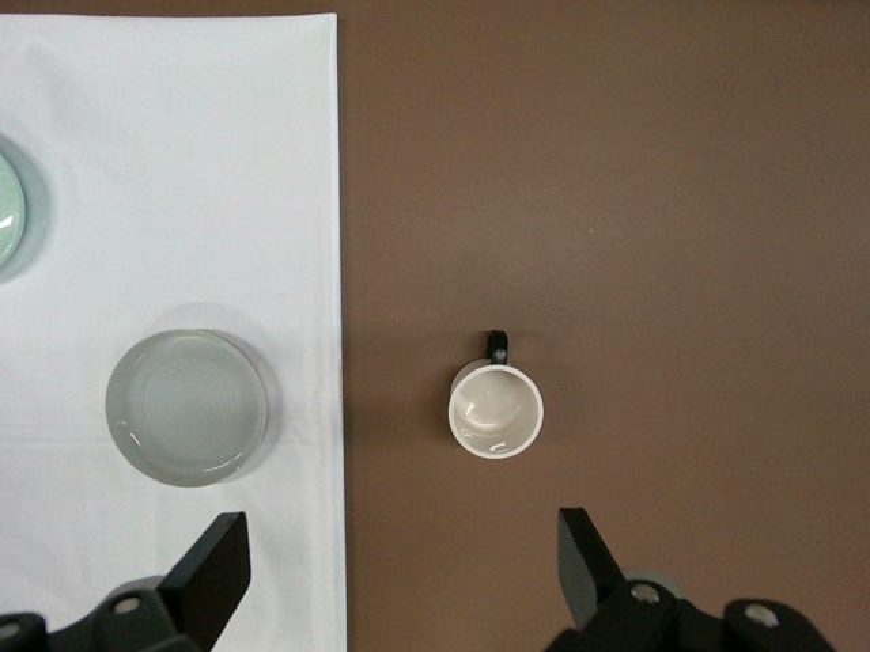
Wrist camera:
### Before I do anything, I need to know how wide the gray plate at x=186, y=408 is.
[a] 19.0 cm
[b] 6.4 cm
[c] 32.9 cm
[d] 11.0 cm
a

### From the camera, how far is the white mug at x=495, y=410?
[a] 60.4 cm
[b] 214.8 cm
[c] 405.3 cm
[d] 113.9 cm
a

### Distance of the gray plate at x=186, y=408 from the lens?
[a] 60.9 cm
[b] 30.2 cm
a

